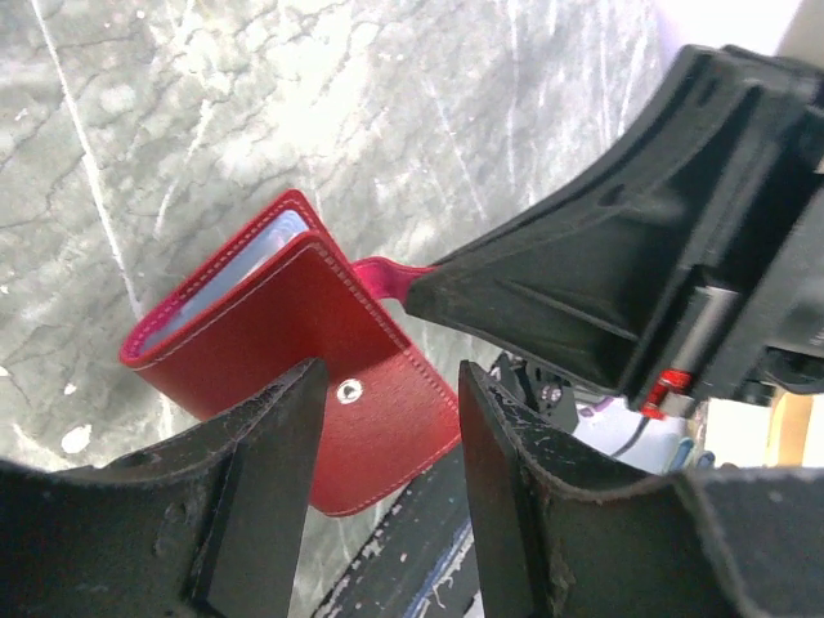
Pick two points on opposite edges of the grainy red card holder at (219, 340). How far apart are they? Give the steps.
Actual size ≈ 10.8 cm
Edges: (204, 264), (450, 447)
Size in the image = √((450 - 204)² + (447 - 264)²) = 307 px
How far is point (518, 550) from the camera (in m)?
0.069
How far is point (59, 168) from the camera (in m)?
0.134
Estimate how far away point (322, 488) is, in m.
0.180
